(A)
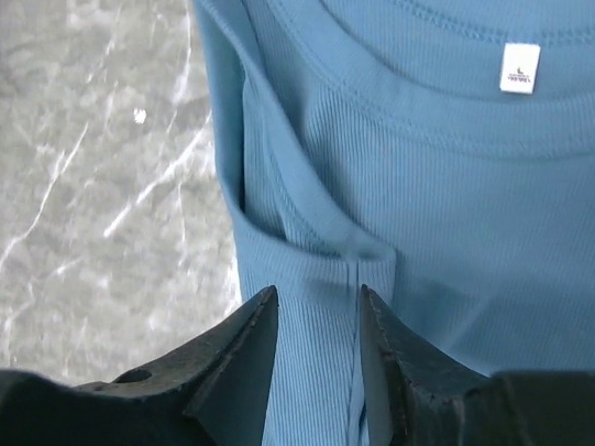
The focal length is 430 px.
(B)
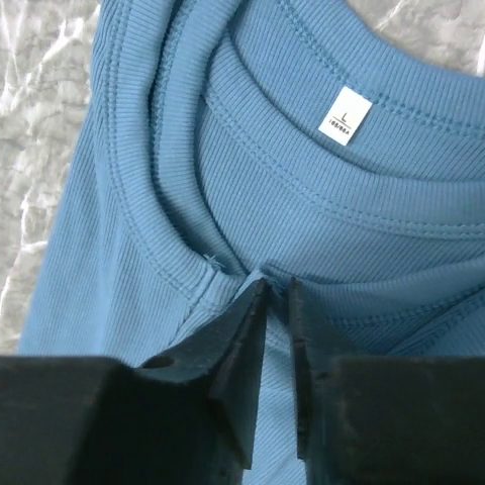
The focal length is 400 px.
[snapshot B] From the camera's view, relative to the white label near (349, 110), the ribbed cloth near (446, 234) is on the right.
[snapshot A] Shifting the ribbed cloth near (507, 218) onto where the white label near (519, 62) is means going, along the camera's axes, 0.1cm right, 5.6cm up and 0.9cm back.
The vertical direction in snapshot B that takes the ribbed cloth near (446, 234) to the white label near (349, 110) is up.
